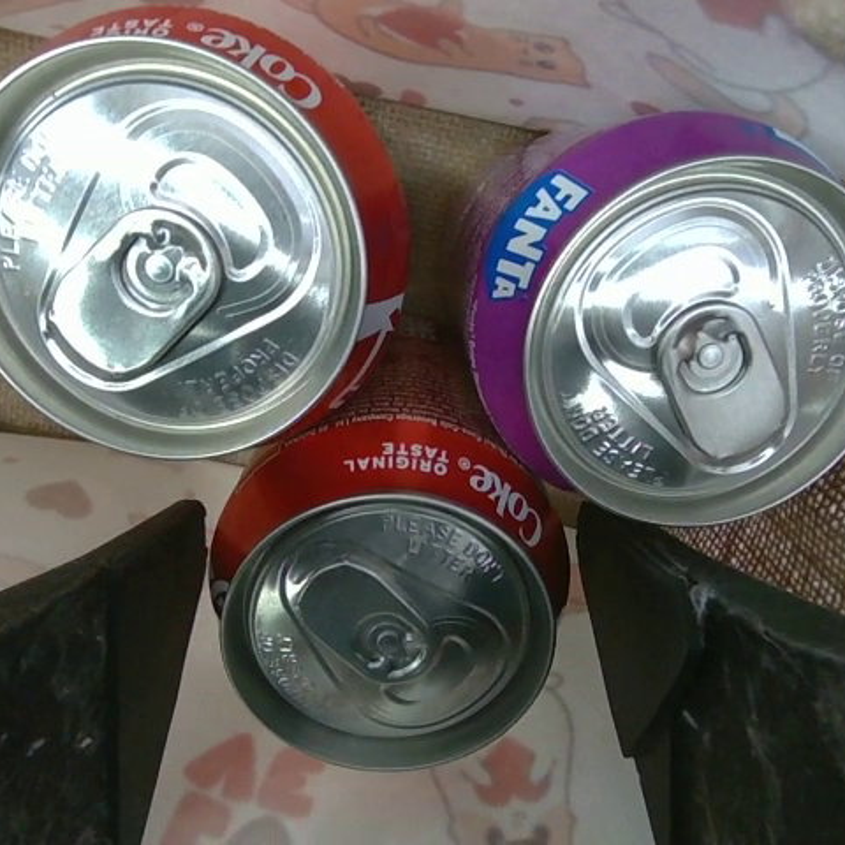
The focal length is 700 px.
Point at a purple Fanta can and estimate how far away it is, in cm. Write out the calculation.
Position in the image: (680, 280)
Edges: (647, 118), (721, 520)
Apparent span = sqrt((721 - 647)^2 + (520 - 118)^2) = 409 px
Actual span ≈ 6.1 cm
Distance from the camera = focal length * actual span / apparent span = 700 * 6.1 / 409 = 10.4 cm
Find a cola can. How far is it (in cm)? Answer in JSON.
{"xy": [176, 227], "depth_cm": 8.7}
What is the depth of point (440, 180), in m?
0.186
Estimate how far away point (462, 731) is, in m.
0.114
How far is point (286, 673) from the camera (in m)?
0.110
